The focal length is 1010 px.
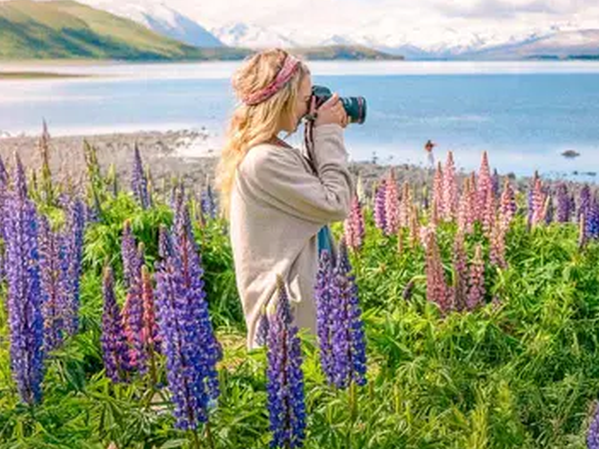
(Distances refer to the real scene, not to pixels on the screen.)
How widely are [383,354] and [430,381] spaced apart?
32 centimetres

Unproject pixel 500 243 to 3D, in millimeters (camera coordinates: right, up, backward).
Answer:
(1239, -116, -6181)

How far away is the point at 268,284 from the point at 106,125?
24.6m

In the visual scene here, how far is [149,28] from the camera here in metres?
77.5

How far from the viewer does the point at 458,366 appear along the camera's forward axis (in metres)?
5.17

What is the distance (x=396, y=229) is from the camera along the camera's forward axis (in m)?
6.82

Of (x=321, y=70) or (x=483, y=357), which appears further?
(x=321, y=70)

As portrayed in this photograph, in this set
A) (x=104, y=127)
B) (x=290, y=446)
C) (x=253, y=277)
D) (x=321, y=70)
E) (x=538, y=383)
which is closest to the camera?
(x=290, y=446)

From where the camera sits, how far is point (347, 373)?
3.07 meters

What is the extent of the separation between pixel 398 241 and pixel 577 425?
6.18 ft

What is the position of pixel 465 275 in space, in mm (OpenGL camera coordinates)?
(937, -290, -5697)

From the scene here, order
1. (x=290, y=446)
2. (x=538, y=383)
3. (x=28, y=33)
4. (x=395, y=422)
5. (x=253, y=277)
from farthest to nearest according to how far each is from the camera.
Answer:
(x=28, y=33) > (x=538, y=383) > (x=253, y=277) > (x=395, y=422) > (x=290, y=446)

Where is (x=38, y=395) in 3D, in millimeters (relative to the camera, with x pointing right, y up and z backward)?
(-843, -551, -3305)

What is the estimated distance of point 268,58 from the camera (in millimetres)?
4243

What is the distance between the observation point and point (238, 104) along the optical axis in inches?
175

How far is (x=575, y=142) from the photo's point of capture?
27.9 m

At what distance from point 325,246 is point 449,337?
1.11 metres

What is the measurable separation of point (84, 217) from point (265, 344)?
340 cm

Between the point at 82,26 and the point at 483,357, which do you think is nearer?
the point at 483,357

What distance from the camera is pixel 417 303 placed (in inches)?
237

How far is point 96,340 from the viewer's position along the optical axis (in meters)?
4.89

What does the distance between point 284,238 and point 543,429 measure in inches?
67.2

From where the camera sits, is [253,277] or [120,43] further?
[120,43]
